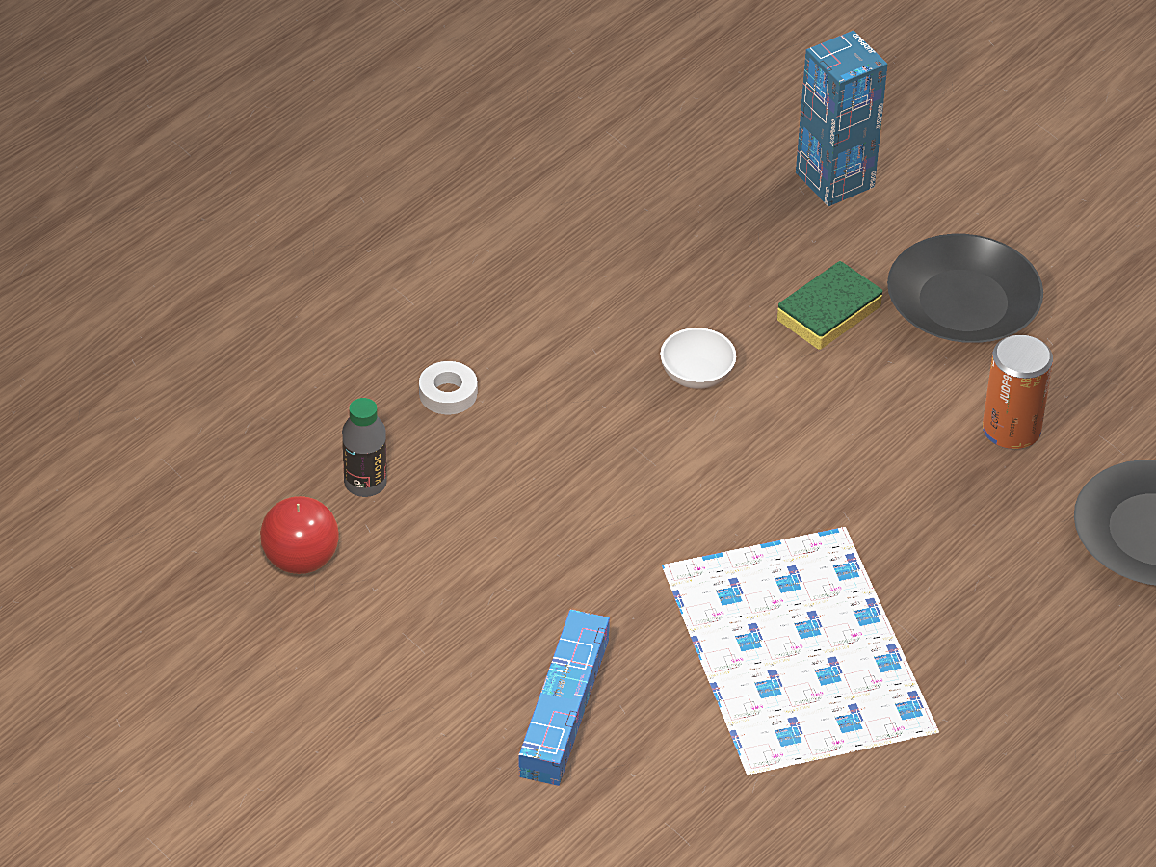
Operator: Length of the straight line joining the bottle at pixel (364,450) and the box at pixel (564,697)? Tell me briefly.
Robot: Just about 0.38 metres.
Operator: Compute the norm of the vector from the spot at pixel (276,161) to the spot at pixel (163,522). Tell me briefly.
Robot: Just about 0.59 metres.
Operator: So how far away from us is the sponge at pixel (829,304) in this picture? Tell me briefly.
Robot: The depth is 4.21 metres.
